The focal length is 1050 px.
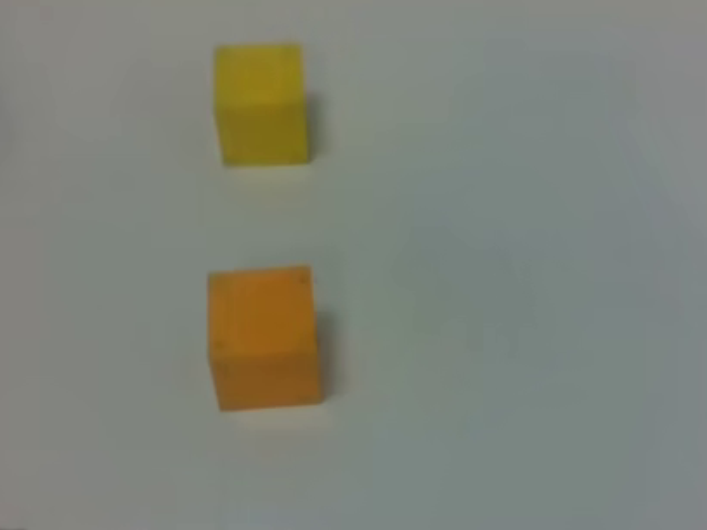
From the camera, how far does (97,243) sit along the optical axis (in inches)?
18.57

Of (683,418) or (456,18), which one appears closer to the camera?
(683,418)

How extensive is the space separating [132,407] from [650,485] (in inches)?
7.92

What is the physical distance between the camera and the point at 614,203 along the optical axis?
49.0 cm

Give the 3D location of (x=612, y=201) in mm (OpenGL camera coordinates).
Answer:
(120, 29, -490)

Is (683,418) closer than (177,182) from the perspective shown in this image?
Yes

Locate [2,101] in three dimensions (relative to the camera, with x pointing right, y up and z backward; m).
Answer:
(-0.173, 0.080, -0.533)

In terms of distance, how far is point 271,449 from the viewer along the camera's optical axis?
0.402 m

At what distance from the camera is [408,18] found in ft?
1.908

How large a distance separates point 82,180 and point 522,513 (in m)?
0.255

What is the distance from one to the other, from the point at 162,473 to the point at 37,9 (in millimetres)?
302

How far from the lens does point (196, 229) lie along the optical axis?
0.478 metres

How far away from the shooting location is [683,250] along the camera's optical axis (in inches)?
18.52

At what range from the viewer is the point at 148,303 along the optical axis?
17.68 inches

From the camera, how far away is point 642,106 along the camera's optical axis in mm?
535

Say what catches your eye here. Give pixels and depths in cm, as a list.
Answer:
- orange cube [264, 340]: 38.4 cm
- yellow cube [260, 103]: 46.6 cm

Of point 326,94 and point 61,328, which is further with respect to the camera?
point 326,94

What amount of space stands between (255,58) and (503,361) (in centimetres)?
17.8
